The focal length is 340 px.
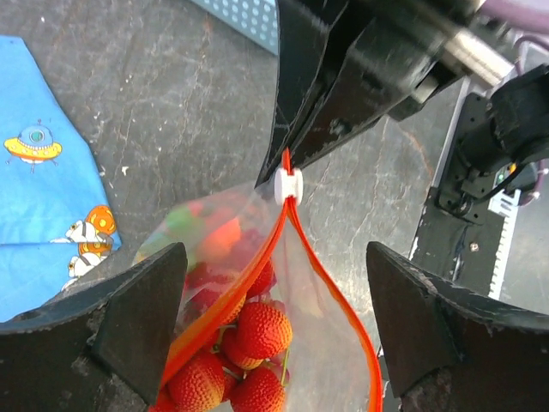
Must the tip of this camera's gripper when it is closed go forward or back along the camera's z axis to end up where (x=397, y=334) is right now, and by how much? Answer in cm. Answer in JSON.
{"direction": "back", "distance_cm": 3.9}

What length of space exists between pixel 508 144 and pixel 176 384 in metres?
0.395

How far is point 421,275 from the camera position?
10.1cm

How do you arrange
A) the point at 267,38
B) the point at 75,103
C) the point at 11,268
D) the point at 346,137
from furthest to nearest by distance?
the point at 267,38
the point at 75,103
the point at 11,268
the point at 346,137

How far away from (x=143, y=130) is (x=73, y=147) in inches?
3.05

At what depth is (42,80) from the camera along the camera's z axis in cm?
37.9

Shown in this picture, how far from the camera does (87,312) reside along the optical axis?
76mm

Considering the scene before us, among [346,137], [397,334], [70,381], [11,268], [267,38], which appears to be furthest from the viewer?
[267,38]

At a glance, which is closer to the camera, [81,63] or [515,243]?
[81,63]

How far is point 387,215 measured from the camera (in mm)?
425

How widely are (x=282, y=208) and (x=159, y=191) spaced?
0.278 m

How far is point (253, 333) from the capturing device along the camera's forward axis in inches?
8.61

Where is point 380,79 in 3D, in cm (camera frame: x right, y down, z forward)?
(2.9, -3.7, 9.7)

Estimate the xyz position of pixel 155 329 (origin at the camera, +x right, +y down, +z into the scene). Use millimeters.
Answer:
(-41, 41, 111)

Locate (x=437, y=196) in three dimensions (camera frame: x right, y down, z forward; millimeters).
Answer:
(209, -12, 441)

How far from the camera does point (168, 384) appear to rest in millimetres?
210

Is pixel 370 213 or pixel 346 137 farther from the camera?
pixel 370 213

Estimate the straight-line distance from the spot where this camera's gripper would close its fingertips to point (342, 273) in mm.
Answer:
263

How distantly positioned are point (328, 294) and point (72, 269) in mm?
275

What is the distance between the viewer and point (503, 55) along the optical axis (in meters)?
0.094

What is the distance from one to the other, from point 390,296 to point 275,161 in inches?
3.37

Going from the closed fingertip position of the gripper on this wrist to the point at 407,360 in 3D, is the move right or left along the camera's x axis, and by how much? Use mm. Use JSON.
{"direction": "right", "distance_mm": 42}

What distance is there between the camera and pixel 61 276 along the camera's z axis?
0.338 meters

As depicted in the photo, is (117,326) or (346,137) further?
(346,137)

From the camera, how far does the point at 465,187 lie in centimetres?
43.8

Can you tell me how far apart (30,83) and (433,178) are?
504 millimetres

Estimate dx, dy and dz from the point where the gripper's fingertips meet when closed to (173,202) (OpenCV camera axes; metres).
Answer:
(-0.118, -0.023, 0.232)
